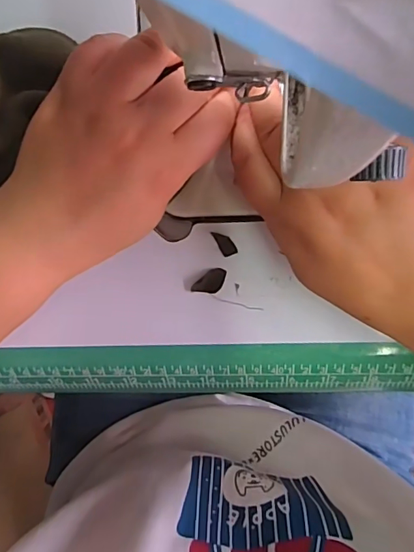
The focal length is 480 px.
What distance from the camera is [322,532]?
28.2 centimetres

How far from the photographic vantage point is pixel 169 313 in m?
0.288

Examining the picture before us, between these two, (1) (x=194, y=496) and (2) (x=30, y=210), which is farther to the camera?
(1) (x=194, y=496)

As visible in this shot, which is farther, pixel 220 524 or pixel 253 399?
pixel 253 399

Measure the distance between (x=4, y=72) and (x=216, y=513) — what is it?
28.8cm

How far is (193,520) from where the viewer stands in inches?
11.73

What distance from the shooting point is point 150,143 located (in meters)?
0.208

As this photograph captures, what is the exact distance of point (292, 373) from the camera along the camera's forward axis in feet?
0.969

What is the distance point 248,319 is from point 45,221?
131 mm

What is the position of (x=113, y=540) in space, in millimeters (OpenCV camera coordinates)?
(-53, 150, 275)

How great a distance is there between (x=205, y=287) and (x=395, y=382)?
135 mm

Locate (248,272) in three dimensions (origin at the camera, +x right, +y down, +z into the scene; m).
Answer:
(0.025, -0.002, 0.281)

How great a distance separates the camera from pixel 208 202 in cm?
27.4

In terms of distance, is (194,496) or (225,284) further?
(194,496)

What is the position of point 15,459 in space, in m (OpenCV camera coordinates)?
(-0.340, 0.325, 0.858)

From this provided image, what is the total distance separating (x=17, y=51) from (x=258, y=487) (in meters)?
0.302

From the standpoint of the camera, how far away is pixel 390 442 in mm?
472

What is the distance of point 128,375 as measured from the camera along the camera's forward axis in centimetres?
30.6

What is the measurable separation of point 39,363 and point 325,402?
0.932 ft

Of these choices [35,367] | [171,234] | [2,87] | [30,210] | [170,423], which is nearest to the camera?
[30,210]

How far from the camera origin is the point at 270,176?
22.0cm

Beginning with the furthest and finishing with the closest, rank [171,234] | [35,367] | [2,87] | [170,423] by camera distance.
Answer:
[170,423] → [35,367] → [171,234] → [2,87]

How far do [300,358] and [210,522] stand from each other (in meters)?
0.118
